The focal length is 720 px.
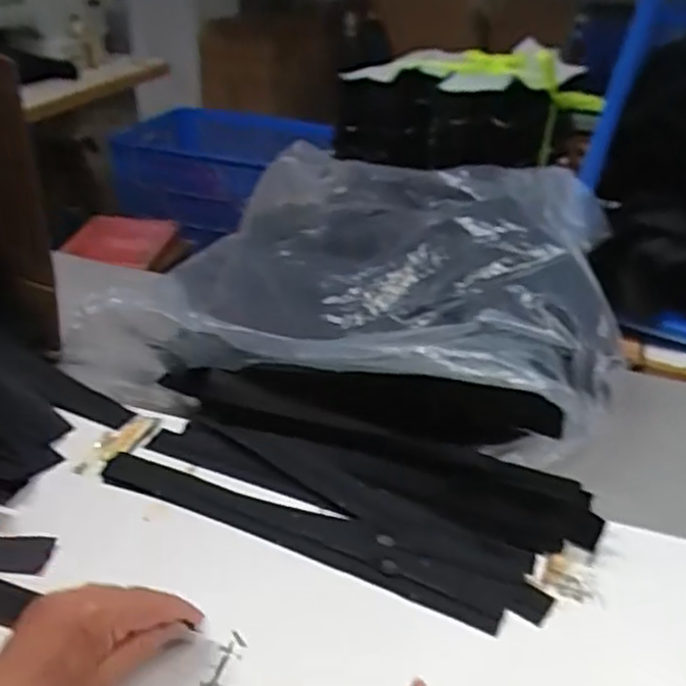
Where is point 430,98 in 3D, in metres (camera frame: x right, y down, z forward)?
(0.126, -0.355, 1.046)

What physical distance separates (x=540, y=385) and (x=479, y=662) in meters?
0.236

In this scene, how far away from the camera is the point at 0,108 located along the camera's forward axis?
2.173ft

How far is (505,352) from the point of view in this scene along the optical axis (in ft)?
2.166

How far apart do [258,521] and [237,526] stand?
0.055 ft

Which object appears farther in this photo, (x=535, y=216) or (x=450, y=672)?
(x=535, y=216)

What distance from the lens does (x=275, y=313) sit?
77.0 cm

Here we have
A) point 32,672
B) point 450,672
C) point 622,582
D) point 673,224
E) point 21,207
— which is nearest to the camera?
point 32,672

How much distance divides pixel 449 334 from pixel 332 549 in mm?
218

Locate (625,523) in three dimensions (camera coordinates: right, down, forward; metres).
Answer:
(0.233, 0.149, 0.596)

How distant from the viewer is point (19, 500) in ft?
1.941

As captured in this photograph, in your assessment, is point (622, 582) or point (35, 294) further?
point (35, 294)

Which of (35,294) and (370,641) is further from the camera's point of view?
(35,294)

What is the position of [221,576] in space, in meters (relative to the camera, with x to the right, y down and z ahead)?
(-0.091, 0.175, 0.542)

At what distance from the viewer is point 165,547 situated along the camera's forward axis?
0.565 metres

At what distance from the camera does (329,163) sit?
3.351 feet

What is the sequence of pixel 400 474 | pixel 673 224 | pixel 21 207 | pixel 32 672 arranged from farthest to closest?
pixel 673 224 > pixel 21 207 > pixel 400 474 > pixel 32 672

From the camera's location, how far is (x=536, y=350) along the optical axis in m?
0.671

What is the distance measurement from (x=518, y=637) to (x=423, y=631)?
2.62 inches

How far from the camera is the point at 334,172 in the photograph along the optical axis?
3.299 feet

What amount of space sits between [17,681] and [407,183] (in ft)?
2.209

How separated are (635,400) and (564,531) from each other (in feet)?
0.642

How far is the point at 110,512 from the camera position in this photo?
58.8cm
